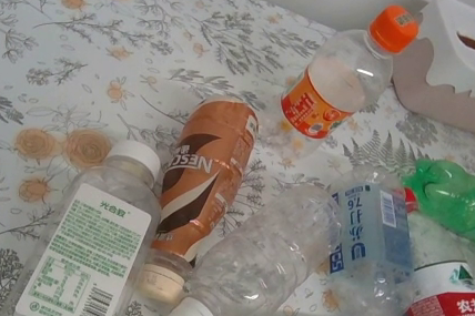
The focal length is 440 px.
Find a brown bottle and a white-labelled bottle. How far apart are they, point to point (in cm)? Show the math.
Brown bottle: pixel (213, 150), depth: about 32.2 cm
White-labelled bottle: pixel (62, 312), depth: about 24.9 cm
Difference in the image plane: about 13.6 cm
Depth difference = 32.2 - 24.9 = 7.3 cm
Straight-line distance = sqrt(difference in the image plane^2 + depth difference^2) = sqrt(13.6^2 + 7.3^2) = 15.4 cm
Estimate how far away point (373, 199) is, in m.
0.377
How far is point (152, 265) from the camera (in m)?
0.297
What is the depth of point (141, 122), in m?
0.382
